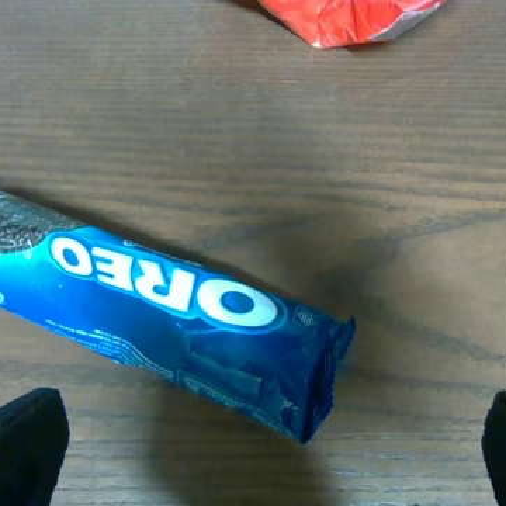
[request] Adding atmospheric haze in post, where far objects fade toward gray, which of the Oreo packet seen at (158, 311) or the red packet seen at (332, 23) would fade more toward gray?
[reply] the red packet
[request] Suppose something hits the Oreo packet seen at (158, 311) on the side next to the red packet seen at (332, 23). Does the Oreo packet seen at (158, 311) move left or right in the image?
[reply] left
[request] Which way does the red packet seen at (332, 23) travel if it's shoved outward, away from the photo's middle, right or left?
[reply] right
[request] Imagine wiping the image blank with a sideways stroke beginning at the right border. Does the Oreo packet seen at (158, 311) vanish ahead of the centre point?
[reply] no
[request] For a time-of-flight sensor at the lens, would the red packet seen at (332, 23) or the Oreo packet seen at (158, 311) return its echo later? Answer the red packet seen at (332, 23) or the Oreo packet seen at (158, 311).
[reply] the red packet
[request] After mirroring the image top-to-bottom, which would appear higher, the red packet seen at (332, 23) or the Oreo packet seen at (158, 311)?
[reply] the Oreo packet
